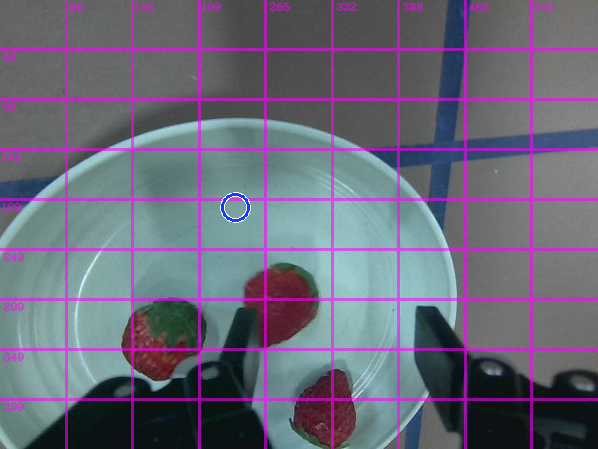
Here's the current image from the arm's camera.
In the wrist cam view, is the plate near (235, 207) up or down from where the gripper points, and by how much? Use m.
Shift 0.04 m up to line up.
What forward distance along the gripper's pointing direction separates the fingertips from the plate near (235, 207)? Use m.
Approx. 0.03 m.
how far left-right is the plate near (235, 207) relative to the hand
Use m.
Best guess: 0.04 m left.
